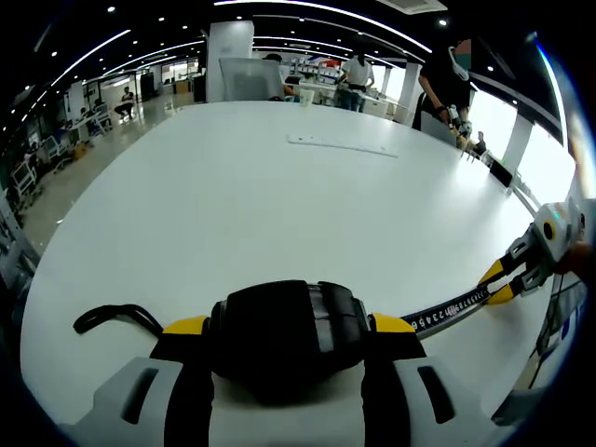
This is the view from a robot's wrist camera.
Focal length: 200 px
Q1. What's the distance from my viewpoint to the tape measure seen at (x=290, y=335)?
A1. About 64 millimeters

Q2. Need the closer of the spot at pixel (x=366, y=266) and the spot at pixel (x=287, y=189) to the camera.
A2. The spot at pixel (x=366, y=266)

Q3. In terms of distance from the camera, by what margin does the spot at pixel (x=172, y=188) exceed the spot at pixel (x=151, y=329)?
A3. About 149 millimeters

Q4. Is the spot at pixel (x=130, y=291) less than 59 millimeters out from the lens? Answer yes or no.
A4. No

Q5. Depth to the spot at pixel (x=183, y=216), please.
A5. About 216 millimeters

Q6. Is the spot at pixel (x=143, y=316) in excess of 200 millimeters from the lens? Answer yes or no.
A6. No

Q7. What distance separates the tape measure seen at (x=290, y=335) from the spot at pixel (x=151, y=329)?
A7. About 123 millimeters

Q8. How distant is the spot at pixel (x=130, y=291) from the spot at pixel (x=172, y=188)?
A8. About 172 millimeters

